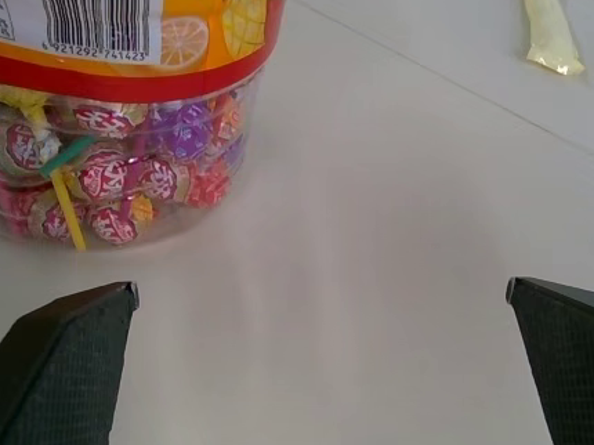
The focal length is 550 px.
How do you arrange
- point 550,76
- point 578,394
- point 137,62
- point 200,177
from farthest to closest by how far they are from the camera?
1. point 550,76
2. point 200,177
3. point 137,62
4. point 578,394

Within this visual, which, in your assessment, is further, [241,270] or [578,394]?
[241,270]

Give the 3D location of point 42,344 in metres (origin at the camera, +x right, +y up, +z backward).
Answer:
(-0.032, -0.016, -0.068)

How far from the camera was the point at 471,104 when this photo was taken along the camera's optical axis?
343mm

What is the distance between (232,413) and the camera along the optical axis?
179 mm

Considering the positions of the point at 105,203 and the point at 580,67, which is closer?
the point at 105,203

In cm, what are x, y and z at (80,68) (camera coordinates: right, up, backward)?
(-5.6, 3.9, -14.3)

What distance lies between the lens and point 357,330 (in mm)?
208

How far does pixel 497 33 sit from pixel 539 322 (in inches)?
14.95

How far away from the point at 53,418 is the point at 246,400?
12.5 centimetres

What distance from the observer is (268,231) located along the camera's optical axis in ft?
0.752

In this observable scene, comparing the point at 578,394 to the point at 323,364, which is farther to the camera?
the point at 323,364

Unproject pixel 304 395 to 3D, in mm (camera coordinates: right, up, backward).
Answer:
(3, -61, -188)

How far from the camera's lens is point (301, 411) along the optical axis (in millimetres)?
185

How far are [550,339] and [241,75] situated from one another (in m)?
0.121

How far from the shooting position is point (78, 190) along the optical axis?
180 mm

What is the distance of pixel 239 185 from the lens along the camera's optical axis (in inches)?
9.56

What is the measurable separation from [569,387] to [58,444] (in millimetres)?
73

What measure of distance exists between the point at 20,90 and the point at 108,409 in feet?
0.333

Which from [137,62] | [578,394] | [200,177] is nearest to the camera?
[578,394]

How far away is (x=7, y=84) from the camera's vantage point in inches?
5.79

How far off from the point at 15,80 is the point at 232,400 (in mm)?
117

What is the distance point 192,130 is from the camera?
0.587 feet
